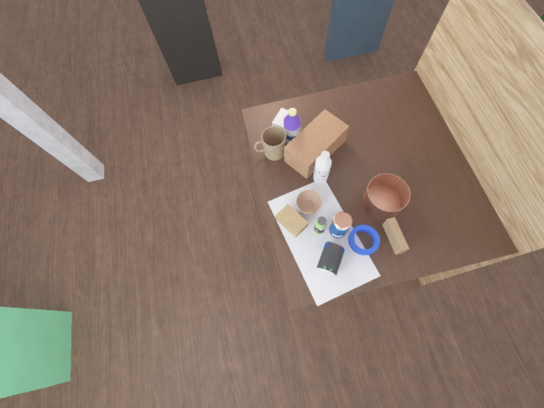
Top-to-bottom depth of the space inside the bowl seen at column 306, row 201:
4 cm
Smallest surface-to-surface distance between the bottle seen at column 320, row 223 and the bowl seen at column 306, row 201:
3 cm
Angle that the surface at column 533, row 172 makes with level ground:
90 degrees
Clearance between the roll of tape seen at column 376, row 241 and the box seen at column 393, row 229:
4 cm
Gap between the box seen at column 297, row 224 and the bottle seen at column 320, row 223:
2 cm
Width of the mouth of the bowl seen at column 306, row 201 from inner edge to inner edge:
10 cm
